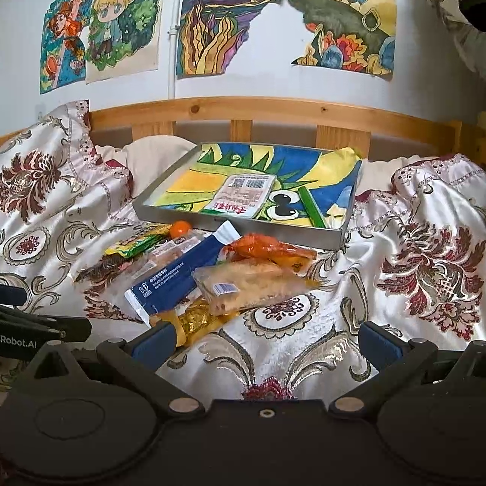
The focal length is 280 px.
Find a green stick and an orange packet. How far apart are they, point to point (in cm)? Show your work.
Green stick: pixel (313, 207), depth ≈ 41.6 cm
Orange packet: pixel (264, 249), depth ≈ 32.0 cm
Gap across the image ≈ 9.7 cm
Depth gap = 41.6 − 32.0 = 9.6 cm
Total distance = √(gap across the image² + depth gap²) = √(9.7² + 9.6²) = 13.6 cm
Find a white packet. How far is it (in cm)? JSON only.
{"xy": [243, 194], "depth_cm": 47.3}
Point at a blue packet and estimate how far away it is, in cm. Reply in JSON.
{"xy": [179, 277], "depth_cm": 30.6}
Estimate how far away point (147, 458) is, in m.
0.04
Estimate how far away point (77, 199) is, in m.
0.40
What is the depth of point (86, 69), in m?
0.57
